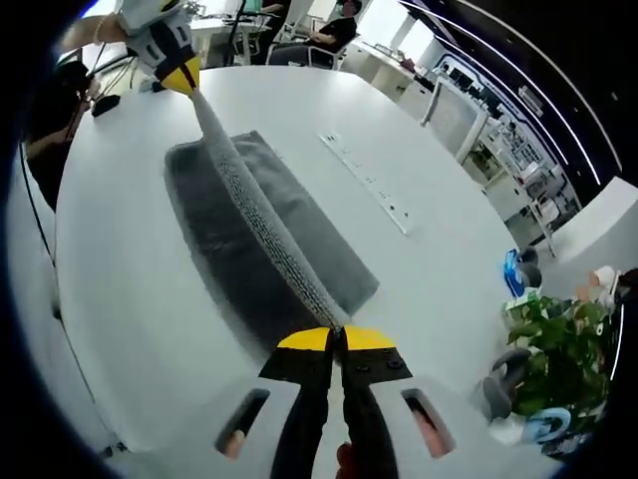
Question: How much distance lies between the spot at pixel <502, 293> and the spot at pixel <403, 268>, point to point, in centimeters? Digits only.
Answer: 39.4

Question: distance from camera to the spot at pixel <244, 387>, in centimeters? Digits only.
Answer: 5.1

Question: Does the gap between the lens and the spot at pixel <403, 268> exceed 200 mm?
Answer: yes

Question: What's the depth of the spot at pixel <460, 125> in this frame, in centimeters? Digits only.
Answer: 78.7

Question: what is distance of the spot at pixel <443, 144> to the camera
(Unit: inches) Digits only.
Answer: 37.9

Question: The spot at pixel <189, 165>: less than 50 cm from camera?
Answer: yes

